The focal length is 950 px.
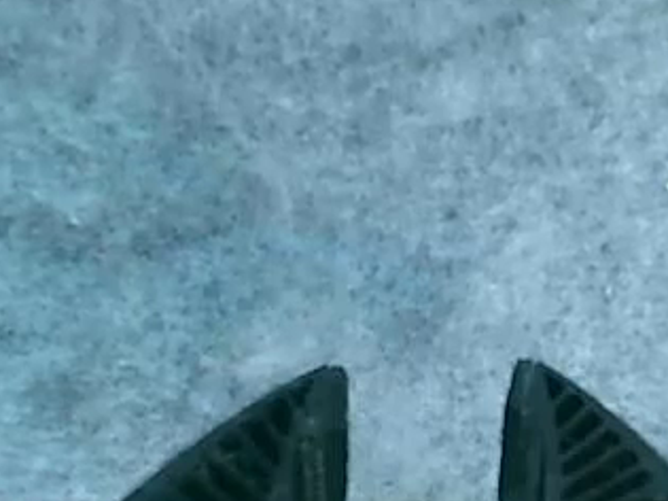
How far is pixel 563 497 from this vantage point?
0.097 m

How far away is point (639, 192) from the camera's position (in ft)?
0.434

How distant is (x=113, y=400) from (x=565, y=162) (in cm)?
7.1

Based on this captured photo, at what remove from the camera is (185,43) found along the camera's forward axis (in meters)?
0.127

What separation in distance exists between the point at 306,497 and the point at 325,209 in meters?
0.039

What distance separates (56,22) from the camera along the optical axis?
126 mm

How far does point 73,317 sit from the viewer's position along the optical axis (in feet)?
0.442

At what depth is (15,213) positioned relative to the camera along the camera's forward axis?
0.430 feet

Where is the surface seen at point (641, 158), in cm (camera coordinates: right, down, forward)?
(4.3, -1.3, 13.1)

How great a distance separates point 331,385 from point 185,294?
0.084 feet

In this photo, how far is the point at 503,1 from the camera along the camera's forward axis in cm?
12.6

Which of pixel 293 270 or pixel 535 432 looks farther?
pixel 293 270

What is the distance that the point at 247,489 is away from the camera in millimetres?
106

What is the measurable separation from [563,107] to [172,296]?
0.196 feet

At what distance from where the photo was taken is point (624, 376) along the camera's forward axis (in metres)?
0.138

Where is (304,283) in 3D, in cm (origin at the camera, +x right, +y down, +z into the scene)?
(-0.4, 0.5, 13.4)

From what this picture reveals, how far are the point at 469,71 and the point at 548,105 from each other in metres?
0.012

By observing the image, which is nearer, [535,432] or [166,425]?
[535,432]

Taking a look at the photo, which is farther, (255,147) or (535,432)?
(255,147)

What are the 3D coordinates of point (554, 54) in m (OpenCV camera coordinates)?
(0.030, -0.027, 0.128)

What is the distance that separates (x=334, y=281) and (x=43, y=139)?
0.140 ft
